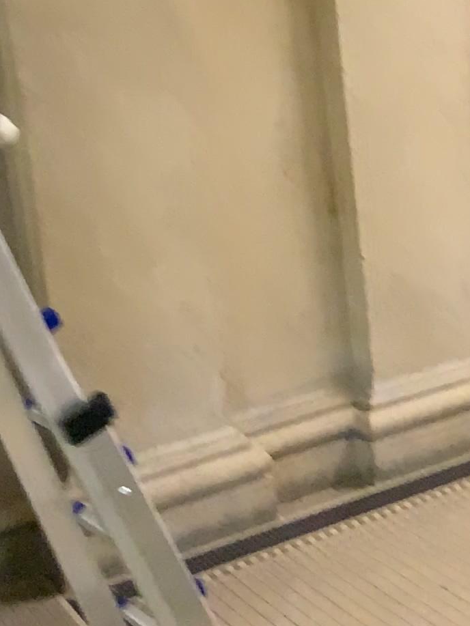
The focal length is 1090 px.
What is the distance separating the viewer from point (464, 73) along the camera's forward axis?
3708 millimetres

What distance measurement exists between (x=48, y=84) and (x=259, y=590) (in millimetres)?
1491

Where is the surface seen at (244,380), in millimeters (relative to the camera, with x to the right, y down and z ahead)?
(29, 217, 3580)

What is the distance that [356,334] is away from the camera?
3.76m

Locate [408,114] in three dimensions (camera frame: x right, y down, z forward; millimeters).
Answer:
(579, -661, 3602)

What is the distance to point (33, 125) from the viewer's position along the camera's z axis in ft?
9.81

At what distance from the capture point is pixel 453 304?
3.85 meters

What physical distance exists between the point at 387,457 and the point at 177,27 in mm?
1571

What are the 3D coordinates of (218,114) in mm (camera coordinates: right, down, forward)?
(-52, -617, 3357)

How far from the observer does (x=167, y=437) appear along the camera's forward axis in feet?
11.1

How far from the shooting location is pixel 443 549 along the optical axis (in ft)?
10.3

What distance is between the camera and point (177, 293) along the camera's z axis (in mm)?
3348

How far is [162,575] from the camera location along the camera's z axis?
1.96 metres

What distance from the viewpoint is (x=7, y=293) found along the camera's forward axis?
1.81 m
